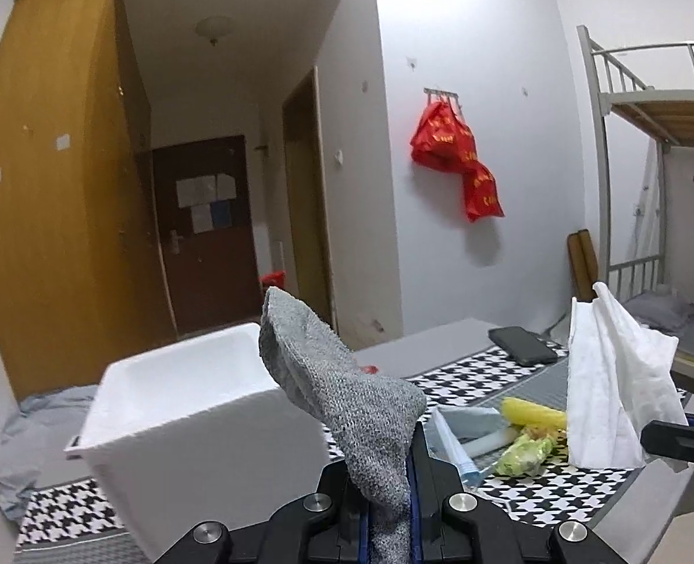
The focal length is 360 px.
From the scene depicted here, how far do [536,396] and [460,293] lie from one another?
52.71 inches

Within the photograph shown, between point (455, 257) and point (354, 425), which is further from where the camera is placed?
point (455, 257)

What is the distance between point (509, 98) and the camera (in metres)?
1.721

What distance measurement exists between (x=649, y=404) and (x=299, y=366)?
0.183 m

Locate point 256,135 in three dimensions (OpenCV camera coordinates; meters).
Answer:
(-1.038, -1.677, 3.741)

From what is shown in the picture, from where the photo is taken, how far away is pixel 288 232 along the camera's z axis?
3.137 metres

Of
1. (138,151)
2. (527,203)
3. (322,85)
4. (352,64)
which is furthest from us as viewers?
(138,151)

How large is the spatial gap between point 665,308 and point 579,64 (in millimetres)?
1888

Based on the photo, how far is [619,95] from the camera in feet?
3.274

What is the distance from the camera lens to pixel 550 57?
183.6 centimetres

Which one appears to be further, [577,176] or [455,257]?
[577,176]

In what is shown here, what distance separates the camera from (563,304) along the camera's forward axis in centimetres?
215.0

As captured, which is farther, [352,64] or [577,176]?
[577,176]

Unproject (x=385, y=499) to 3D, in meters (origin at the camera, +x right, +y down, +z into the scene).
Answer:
(0.008, 0.049, 0.070)

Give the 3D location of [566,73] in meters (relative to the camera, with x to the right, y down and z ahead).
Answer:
(1.493, -1.605, 1.918)

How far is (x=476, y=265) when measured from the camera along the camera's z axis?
175.4cm

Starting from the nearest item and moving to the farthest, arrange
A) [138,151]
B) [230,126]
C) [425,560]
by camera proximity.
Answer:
[425,560], [138,151], [230,126]

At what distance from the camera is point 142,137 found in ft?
8.880

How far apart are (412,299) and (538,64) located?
5.954 ft

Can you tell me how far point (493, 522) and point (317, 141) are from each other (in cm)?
237.9

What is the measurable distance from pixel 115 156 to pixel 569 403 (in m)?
2.250

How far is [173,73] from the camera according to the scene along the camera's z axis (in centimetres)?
263.5

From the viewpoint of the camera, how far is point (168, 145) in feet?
11.052
